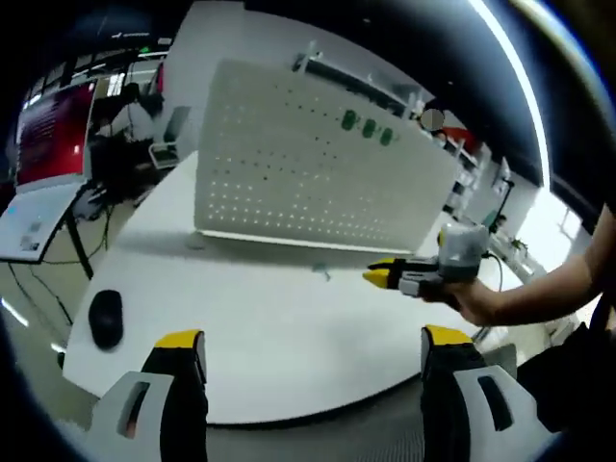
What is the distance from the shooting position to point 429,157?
1.524ft

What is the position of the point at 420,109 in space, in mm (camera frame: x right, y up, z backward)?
(1590, 1840, -2258)

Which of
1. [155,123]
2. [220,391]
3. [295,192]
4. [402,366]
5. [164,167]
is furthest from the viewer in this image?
[155,123]

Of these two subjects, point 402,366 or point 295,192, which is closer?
point 402,366

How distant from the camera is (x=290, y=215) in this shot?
0.458 metres

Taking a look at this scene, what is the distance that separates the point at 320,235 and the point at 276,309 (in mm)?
241

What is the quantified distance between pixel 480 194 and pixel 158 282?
5756 mm

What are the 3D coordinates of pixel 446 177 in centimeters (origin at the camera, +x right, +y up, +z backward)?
(42.4, 18.2, -52.4)

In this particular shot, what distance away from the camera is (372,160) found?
0.431 m

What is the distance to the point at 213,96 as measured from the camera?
0.269 meters

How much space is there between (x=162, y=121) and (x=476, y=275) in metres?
2.926

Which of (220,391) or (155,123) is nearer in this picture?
(220,391)

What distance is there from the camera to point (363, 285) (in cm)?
45.6

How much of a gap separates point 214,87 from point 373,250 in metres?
0.591

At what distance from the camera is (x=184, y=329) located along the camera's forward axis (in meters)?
0.233

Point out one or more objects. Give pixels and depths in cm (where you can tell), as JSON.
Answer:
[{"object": "dark computer mouse", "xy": [105, 318]}, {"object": "white table", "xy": [259, 318], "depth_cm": 30.3}]

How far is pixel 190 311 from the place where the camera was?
0.263 metres

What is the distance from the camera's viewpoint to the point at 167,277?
0.293 metres
